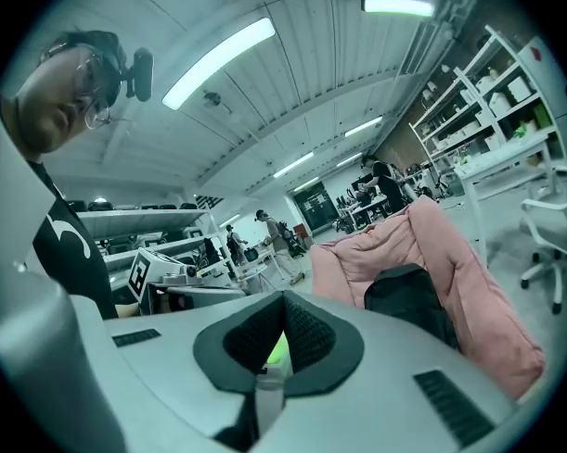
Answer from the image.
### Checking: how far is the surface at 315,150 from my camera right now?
4.0 m.

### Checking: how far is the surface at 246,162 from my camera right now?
3.2 m.

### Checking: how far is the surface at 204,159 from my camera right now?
2.4 m.

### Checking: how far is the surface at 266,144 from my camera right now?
2.9 m.

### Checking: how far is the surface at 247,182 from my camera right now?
4.3 m.

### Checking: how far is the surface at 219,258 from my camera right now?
2.0 m.

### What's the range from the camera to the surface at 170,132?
1.4 m.

